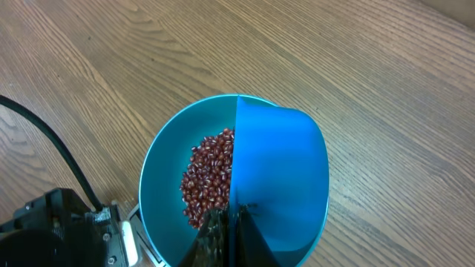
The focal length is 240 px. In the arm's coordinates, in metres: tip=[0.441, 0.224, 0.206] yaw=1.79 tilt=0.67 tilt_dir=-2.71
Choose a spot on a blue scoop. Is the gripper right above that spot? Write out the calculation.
Blue scoop: at (279, 178)
Going straight down, the gripper lands at: (263, 197)
Error right in the image ≈ 0.018 m
Error up in the image ≈ 0.016 m
Image right, in the arm's axes = (cos(yaw), sin(yaw)) = (cos(1.79), sin(1.79)) = (-0.217, 0.976)
Image up, in the arm's axes = (-sin(yaw), cos(yaw)) = (-0.976, -0.217)
Move = error right × image right + error up × image up = 0.018 × (-0.217, 0.976) + 0.016 × (-0.976, -0.217) = (-0.020, 0.014) m
Goal = tip + move = (0.441, 0.224) + (-0.020, 0.014) = (0.421, 0.238) m
Length of the move = √((-0.020)² + 0.014²) = 0.024 m
Lined up (within 0.02 m)? 0.024 ≥ 0.02, so no
